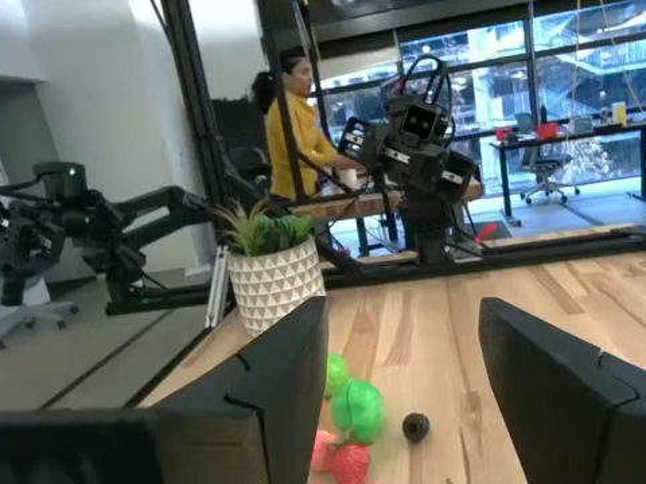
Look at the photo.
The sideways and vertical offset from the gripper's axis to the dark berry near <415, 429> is 0.025m to the right and 0.225m down.
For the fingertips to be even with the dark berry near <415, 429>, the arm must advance 0.198m.
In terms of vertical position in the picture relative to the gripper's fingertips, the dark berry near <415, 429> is further down.
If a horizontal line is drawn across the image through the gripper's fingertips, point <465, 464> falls below it.
